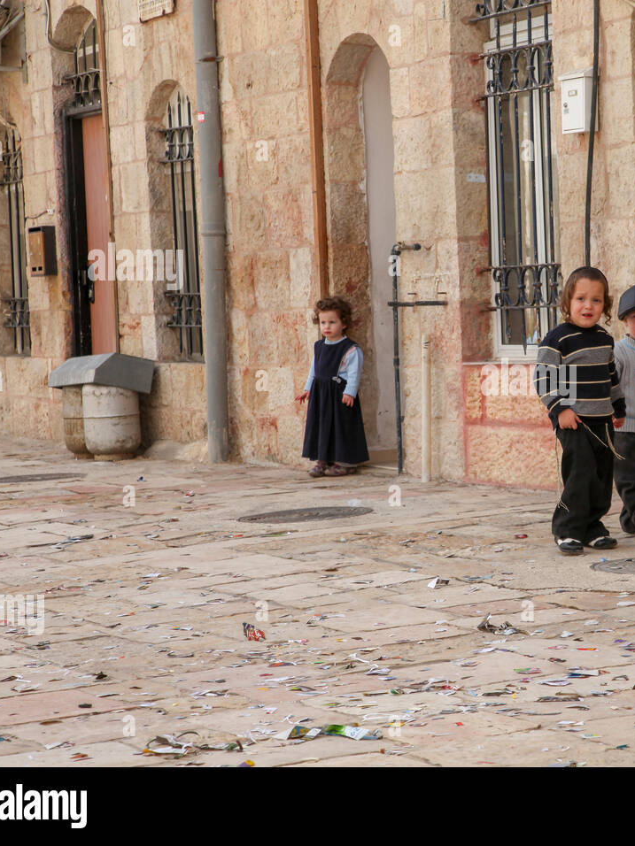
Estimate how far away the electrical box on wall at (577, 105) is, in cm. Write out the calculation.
Endpoints: (575, 71), (579, 133)
Physical span ≈ 36.4 cm
Span in pixels = √((579 − 575)² + (133 − 71)²) = 62 px
Focal length ≈ 1550 px
Depth = focal length × physical span / span in pixels = 1550 × 36.4 / 62 = 910.0 cm
